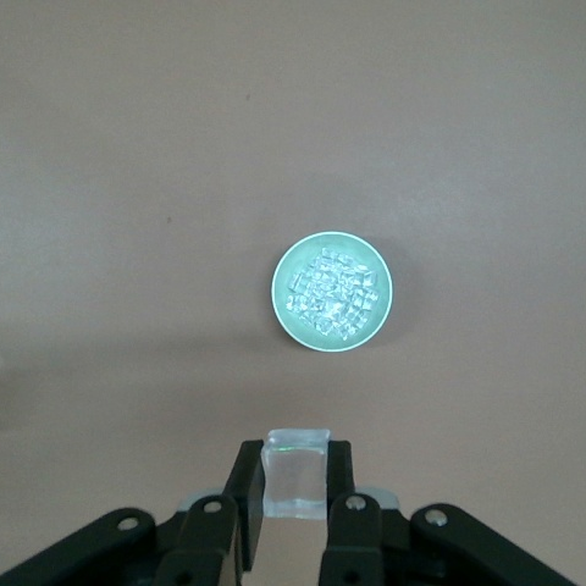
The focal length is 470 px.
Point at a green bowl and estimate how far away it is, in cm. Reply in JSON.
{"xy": [343, 243], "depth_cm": 54.5}
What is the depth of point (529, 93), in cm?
55.9
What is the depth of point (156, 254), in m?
0.582
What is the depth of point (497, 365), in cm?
58.3
